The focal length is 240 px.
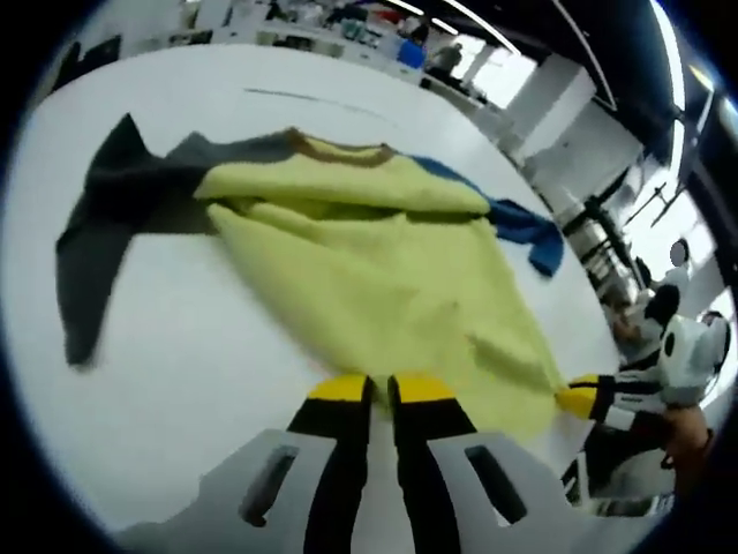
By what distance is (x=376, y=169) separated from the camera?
0.24 m

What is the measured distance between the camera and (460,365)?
6.07 inches

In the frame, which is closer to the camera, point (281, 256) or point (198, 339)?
point (198, 339)

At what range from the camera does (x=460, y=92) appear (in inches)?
79.29

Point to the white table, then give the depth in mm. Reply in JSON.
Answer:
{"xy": [173, 346], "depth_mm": 90}

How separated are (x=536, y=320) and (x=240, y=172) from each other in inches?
12.34

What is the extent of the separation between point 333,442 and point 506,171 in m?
0.69

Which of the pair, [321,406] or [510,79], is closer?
[321,406]

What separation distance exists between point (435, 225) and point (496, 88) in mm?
5623

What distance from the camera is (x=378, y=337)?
0.440 ft

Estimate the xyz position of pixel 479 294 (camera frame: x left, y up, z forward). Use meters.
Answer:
(-0.090, -0.021, 0.205)

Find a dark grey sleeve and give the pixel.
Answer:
[104,231]

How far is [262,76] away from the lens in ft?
1.04

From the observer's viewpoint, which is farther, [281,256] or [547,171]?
[547,171]

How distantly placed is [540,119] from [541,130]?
206 mm

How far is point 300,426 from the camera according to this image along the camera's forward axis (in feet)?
0.22

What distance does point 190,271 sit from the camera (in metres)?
0.12

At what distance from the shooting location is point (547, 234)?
34.6cm

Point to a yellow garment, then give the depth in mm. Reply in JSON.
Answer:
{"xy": [381, 266], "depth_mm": 172}

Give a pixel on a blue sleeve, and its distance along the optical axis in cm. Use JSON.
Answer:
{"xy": [525, 226], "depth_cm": 33.0}

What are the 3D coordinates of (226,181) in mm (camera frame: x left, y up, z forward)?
(94, 55, 124)
